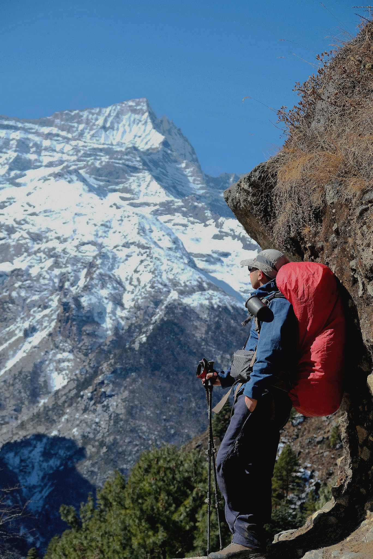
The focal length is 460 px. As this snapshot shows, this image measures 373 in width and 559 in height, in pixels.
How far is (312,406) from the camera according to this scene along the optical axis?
4.03 meters

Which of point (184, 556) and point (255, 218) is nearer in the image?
point (255, 218)

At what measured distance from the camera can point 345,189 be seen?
171 inches

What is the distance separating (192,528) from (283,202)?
10.6 meters

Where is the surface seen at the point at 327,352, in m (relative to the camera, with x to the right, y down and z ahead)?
(1.20, 0.62, 3.94)

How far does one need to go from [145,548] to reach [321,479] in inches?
551

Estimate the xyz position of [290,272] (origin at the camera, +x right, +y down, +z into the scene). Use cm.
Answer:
(93, -6, 412)

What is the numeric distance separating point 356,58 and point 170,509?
37.9ft

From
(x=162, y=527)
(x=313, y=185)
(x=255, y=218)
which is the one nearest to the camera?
(x=313, y=185)

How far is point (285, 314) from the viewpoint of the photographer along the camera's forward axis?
394 centimetres

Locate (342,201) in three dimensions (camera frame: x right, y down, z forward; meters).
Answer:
(1.46, -0.74, 4.35)

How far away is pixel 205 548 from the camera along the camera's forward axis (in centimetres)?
1188

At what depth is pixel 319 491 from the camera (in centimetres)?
1795

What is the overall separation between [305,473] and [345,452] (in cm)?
2195

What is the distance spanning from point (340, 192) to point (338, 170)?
280mm

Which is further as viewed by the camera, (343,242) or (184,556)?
(184,556)

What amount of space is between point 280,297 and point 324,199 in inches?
49.9

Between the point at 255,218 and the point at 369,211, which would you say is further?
the point at 255,218

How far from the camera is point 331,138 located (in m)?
4.98

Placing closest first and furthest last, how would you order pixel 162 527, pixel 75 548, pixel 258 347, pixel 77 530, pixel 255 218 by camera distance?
pixel 258 347, pixel 255 218, pixel 162 527, pixel 75 548, pixel 77 530

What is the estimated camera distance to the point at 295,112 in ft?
20.5

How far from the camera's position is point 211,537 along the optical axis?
38.6 feet

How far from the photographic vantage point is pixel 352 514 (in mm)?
4215
